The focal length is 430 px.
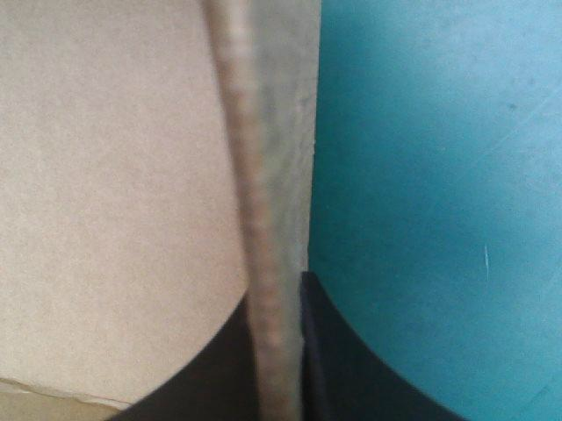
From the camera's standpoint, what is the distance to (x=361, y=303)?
0.609 ft

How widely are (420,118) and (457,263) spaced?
2.27 inches

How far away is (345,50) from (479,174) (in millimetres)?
69

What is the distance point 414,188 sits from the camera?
0.554 feet

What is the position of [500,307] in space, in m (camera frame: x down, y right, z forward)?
(0.045, 0.084, 0.166)

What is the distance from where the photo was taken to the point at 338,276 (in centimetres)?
18.7

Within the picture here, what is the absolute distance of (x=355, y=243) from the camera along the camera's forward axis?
0.596ft

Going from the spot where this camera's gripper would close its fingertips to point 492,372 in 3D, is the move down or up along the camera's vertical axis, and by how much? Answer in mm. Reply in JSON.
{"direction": "down", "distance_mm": 39}

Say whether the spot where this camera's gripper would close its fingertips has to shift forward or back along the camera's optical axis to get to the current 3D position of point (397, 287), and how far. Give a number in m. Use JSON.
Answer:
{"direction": "forward", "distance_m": 0.056}

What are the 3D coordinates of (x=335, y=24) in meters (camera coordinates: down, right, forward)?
(-0.064, 0.021, 0.170)

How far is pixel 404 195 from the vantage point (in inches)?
6.73

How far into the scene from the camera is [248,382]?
69 mm

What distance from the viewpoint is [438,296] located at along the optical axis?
0.173 m

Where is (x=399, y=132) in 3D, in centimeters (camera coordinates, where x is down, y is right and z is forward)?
(-2.2, 4.6, 16.7)

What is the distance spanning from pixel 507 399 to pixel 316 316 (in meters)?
0.125

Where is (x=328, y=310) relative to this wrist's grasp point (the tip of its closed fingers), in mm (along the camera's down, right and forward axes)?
(-6, 9, -26)

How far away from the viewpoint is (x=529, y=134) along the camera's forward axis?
152mm

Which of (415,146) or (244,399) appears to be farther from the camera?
(415,146)

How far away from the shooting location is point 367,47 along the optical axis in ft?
0.544

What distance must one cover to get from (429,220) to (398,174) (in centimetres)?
2.2

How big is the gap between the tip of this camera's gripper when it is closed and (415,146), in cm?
8.3

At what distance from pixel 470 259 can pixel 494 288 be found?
0.014 meters

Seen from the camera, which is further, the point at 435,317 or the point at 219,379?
the point at 435,317

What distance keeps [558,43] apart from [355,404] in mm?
139
